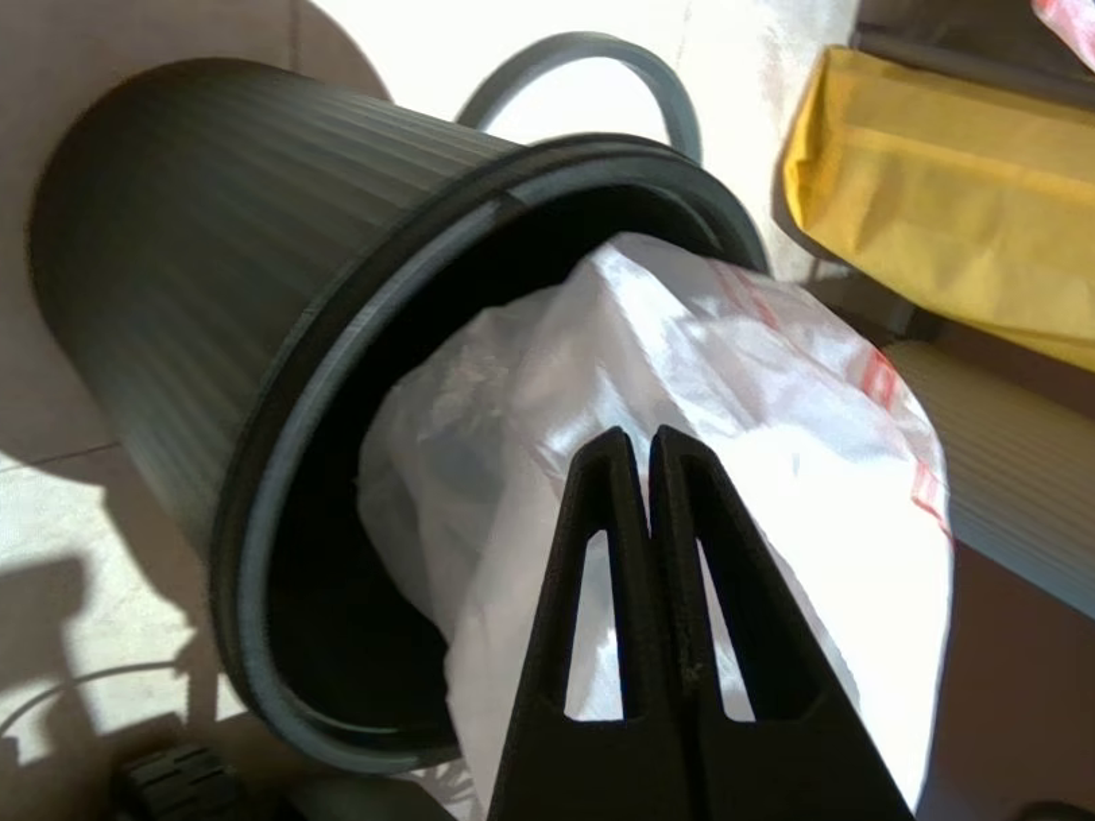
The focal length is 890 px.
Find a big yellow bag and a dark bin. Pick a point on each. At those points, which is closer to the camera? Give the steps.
Big yellow bag: at (1080, 231), depth ≈ 63.9 cm
Dark bin: at (283, 227), depth ≈ 28.0 cm
Depths: 28.0 < 63.9
Closer to the camera: dark bin
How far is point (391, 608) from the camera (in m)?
0.43
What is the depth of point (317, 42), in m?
0.47
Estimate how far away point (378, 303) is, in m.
0.24
